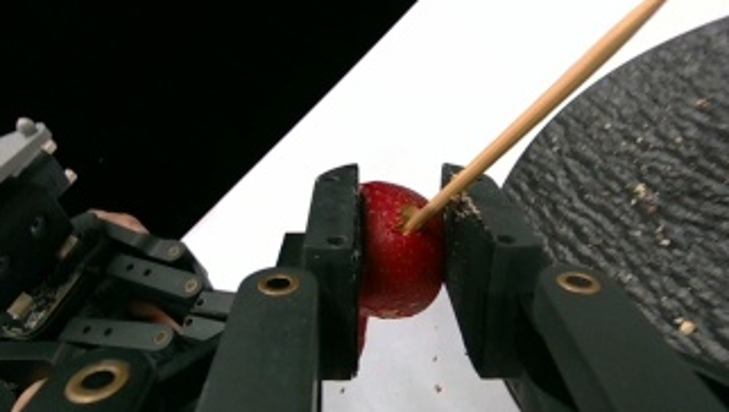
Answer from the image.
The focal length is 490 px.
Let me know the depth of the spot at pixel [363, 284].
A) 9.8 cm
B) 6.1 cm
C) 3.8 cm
A) 9.8 cm

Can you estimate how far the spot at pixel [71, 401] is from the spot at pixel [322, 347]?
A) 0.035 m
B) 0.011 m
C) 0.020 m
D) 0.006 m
A) 0.035 m

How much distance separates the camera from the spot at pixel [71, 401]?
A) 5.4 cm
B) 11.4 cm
A) 5.4 cm

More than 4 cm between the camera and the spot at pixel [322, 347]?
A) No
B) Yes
B) Yes

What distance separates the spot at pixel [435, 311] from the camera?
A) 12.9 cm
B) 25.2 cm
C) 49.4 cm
B) 25.2 cm

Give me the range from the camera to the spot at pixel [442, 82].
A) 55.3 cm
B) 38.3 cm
B) 38.3 cm

